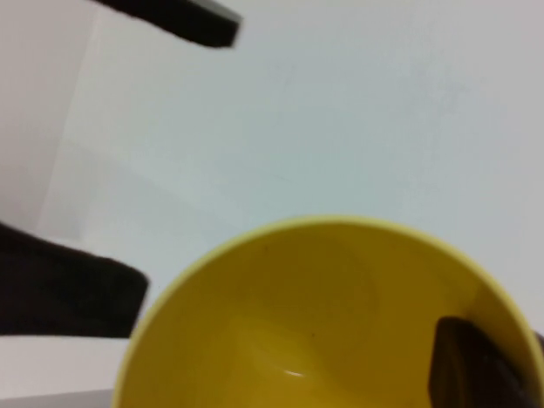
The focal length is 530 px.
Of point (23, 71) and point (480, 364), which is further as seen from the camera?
point (23, 71)

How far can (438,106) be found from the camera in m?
0.440

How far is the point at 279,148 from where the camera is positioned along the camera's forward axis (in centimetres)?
50.2

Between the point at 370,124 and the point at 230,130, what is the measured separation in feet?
0.467

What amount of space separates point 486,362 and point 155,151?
0.511 metres

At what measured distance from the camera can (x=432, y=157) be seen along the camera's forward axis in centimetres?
43.7

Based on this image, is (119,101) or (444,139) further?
(119,101)

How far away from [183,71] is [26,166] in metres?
0.222

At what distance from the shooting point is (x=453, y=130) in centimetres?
43.2

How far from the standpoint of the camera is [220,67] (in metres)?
0.542

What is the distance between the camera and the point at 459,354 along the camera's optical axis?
0.312 feet

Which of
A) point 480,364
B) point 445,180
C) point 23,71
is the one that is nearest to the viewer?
point 480,364

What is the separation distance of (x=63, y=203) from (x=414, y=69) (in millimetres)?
422

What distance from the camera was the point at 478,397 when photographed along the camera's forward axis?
8.2 centimetres

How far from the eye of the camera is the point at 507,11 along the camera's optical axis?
0.422 m

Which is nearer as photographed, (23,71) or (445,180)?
(445,180)

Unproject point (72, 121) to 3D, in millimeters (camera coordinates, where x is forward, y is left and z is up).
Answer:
(632, 238, 99)

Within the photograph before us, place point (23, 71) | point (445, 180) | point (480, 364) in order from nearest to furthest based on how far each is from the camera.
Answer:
point (480, 364) → point (445, 180) → point (23, 71)

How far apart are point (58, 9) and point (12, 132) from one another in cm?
14.7

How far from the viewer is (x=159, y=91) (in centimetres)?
57.5

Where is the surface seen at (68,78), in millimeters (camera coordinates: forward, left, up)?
(617, 238, 146)

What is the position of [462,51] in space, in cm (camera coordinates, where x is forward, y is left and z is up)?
(43.5, -15.5, 12.4)

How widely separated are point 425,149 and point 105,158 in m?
0.356
